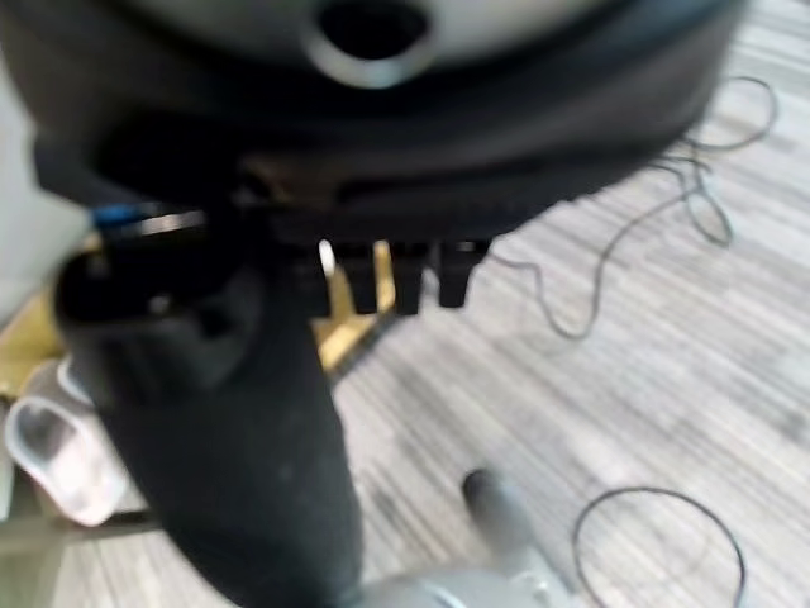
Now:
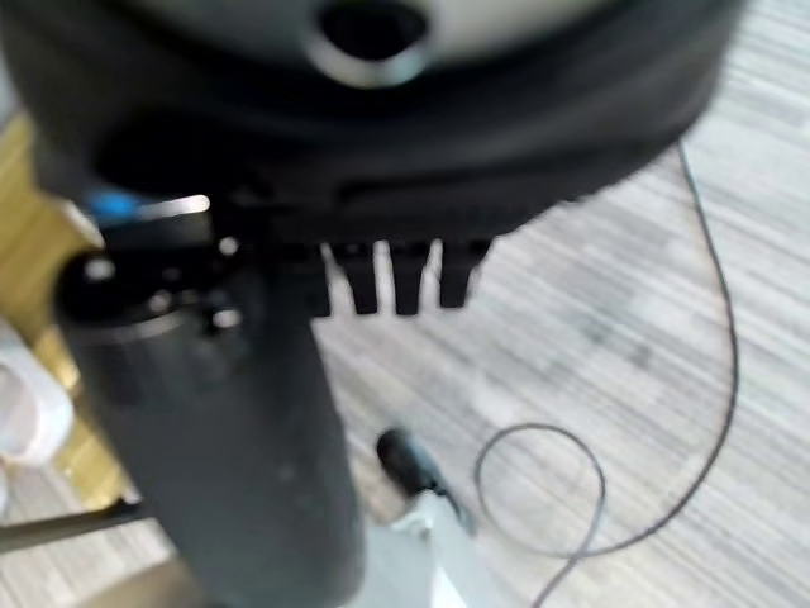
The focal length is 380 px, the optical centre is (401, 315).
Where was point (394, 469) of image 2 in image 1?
[482, 513]
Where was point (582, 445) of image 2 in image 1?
[716, 520]
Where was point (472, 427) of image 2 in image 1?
[575, 481]
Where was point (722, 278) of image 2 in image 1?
out of view
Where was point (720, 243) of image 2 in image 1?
out of view
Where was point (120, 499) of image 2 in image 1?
hidden
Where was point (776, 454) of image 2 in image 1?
out of view
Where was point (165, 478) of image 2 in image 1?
on the gripper
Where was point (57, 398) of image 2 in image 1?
hidden
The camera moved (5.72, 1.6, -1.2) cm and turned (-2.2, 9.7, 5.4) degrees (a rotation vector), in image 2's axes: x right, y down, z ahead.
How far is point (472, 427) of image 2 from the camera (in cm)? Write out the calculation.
Match in image 1: (575, 481)
Lens distortion: small
With the camera's turn undone = (575, 481) rotated by (2.2, -9.7, -5.4) degrees = (513, 442)
Shift in x = 513 - 472 = 41 px
Pixels from centre = 513 - 401 = 112 px
Depth = (focal length * move right - pixels from centre * move ahead) / shift = (380 * 5.72 - 112 * (-1.2)) / 41 = (2173.6 - (-134.4)) / 41 = 2308 / 41 = 56.3 cm
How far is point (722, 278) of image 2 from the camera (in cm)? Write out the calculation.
Match in image 1: out of view, so can't triangulate
Estimated depth ≈ 53.9 cm
